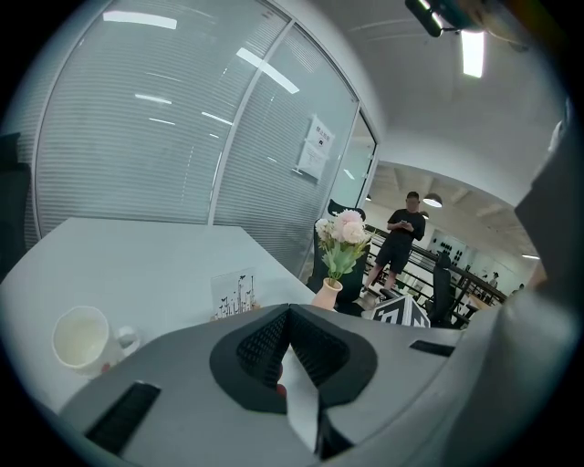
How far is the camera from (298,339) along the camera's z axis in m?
0.083

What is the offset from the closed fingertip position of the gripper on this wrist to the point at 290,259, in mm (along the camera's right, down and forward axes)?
(-29, 232, 1342)

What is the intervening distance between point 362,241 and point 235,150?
0.814m

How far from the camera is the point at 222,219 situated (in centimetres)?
81.6

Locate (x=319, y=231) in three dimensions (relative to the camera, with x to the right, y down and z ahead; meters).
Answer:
(0.073, -0.004, 0.365)

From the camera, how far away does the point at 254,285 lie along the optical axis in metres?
0.266

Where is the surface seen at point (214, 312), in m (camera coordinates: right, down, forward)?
(-0.132, 0.136, 0.197)

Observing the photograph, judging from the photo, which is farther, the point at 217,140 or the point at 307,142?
the point at 307,142

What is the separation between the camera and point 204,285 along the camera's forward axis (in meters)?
0.335

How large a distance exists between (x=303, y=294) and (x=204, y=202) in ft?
2.321

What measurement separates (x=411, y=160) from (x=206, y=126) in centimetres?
270.1

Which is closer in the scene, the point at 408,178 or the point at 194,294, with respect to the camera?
the point at 194,294

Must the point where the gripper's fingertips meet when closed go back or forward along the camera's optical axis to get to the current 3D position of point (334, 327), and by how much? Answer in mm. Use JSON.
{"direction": "back", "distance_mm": 46}

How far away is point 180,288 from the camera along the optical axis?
0.935 ft

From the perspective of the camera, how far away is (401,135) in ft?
5.693

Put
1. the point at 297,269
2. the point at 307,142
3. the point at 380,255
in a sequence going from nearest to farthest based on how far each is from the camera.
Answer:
1. the point at 307,142
2. the point at 297,269
3. the point at 380,255

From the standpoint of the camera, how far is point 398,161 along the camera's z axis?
1802mm

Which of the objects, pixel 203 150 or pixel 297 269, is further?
pixel 297 269

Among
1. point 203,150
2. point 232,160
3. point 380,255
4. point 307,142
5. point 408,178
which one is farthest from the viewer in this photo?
point 408,178

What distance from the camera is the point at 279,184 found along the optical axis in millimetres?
1002

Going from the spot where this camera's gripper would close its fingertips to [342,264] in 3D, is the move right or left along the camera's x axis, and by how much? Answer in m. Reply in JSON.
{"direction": "right", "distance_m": 0.109}

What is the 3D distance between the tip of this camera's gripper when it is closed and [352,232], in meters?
0.200

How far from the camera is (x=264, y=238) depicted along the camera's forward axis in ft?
3.621

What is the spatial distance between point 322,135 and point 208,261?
1261mm

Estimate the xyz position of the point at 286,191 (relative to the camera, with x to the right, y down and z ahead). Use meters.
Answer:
(-0.045, -0.334, 1.070)

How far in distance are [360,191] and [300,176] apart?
57.14 inches

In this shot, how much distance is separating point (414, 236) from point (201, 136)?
2.545m
